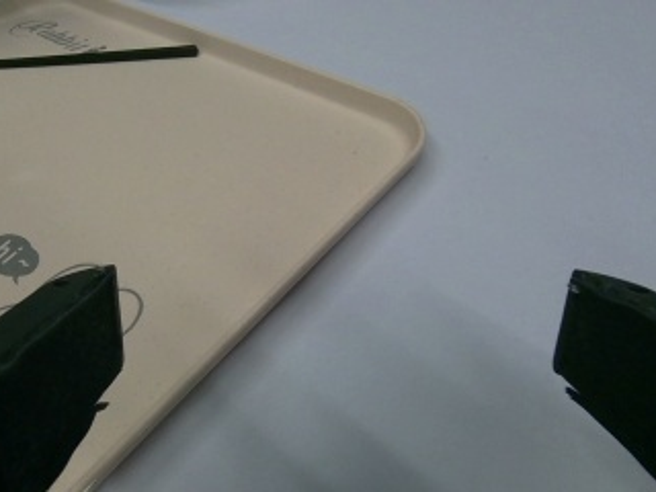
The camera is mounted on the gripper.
Q: Camera distance of the point at (x=488, y=454)?
(A) 14.3 cm
(B) 51.0 cm
(C) 27.1 cm
(D) 7.6 cm
A: (A)
Q: what is distance of the stick at (x=33, y=60) to the camera
(A) 81.1 cm
(B) 49.2 cm
(C) 133.7 cm
(D) 29.9 cm
A: (D)
Q: What's the depth to the point at (x=115, y=64)?
(A) 10.0 cm
(B) 49.9 cm
(C) 17.1 cm
(D) 29.2 cm
A: (D)
Q: Which is nearest the camera out of the point at (x=136, y=58) and the point at (x=593, y=162)?
(A) the point at (x=593, y=162)
(B) the point at (x=136, y=58)
A: (A)
Q: Estimate the true distance between the stick at (x=33, y=60) and the point at (x=115, y=64).
(A) 0.9 cm
(B) 6.5 cm
(C) 3.4 cm
(D) 1.7 cm
A: (B)
Q: Is it the point at (x=634, y=181) or the point at (x=50, y=415) that's closer to the camera?
(A) the point at (x=50, y=415)
(B) the point at (x=634, y=181)
A: (A)
Q: How far from the point at (x=136, y=58) is the point at (x=593, y=162)?
(A) 28.5 cm
(B) 14.3 cm
(C) 56.5 cm
(D) 7.2 cm
A: (A)
